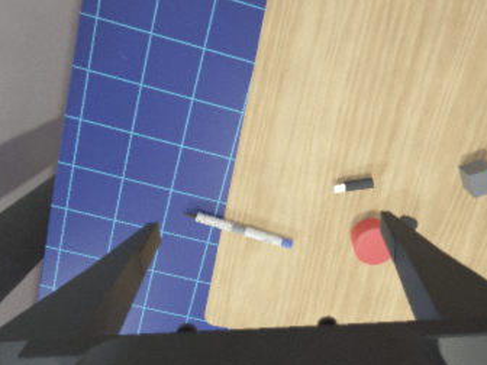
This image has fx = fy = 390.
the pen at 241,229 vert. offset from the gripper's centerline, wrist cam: 16.5 centimeters down
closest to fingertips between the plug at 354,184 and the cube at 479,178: The plug
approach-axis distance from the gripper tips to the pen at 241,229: 25.8 centimeters
